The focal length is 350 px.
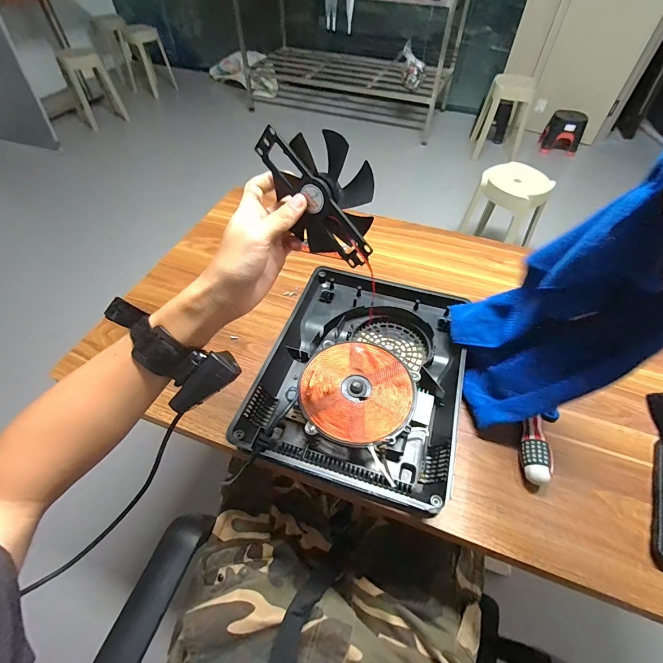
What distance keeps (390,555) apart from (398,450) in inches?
9.65

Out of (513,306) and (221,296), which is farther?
(513,306)

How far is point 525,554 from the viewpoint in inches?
16.10

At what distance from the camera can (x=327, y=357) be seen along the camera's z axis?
51.4 centimetres

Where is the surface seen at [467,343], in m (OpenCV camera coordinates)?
(0.197, 0.017, 0.512)

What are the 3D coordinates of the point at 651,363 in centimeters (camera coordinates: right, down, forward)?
(53.3, 5.3, 59.0)

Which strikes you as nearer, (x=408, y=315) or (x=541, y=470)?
(x=541, y=470)

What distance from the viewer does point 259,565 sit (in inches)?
21.15

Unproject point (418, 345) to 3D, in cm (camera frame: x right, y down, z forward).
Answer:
(14.1, 2.3, 57.4)

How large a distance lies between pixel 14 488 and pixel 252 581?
369 mm

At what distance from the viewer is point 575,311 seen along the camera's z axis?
1.390 feet

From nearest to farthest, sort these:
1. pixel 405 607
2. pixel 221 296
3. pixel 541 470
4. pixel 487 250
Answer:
pixel 221 296
pixel 541 470
pixel 405 607
pixel 487 250

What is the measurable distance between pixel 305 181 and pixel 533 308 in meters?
0.334

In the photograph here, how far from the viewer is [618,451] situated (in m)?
0.473

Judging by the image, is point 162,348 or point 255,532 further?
point 255,532

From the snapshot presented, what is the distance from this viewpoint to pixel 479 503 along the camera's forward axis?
17.45 inches

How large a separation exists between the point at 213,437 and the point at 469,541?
13.96 inches

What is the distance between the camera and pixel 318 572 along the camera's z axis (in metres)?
0.556

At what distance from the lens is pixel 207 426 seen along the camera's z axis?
20.11 inches

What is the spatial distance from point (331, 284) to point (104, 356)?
1.266 feet

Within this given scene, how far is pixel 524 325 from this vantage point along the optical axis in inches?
18.35

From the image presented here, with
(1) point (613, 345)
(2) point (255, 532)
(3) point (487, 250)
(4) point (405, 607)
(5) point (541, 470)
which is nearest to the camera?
(1) point (613, 345)

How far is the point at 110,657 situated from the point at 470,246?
85.0 centimetres
